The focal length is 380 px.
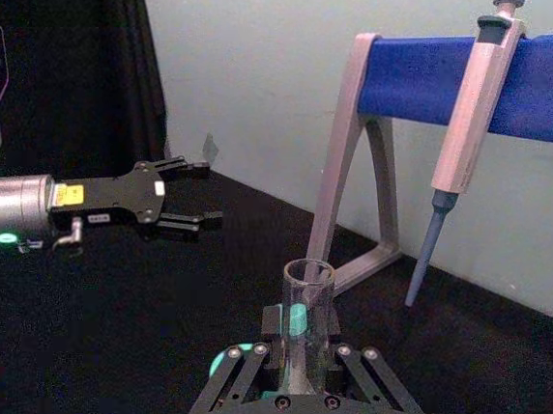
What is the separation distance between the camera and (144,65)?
895 mm

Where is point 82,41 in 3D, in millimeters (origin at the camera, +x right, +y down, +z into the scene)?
(-433, -370, 841)

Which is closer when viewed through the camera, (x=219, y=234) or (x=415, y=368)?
(x=415, y=368)

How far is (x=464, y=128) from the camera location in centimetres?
25.3

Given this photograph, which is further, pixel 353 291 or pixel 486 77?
pixel 353 291

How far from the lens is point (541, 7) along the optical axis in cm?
32.4

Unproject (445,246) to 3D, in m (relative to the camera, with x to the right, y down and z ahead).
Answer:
(0.207, 0.049, 0.463)

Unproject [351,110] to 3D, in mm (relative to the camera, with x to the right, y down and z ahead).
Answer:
(71, -91, 355)

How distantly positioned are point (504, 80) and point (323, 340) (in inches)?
8.76

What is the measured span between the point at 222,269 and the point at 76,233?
195 mm

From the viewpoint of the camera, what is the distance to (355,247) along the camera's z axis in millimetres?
532

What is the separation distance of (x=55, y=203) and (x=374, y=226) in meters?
0.40

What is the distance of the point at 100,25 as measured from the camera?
0.86m

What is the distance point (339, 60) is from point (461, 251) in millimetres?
291

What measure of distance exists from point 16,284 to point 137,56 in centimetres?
61.9

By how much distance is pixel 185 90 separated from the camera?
852mm

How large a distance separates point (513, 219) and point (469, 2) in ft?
0.74

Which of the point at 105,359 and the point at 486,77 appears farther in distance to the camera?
the point at 105,359

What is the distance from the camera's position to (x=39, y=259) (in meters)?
0.51

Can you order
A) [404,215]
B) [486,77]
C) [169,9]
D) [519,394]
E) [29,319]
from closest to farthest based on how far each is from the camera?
[486,77] → [519,394] → [29,319] → [404,215] → [169,9]

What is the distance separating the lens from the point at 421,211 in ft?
1.56

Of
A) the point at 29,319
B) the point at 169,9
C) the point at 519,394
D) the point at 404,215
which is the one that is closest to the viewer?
the point at 519,394

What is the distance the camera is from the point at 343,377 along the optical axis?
137 millimetres
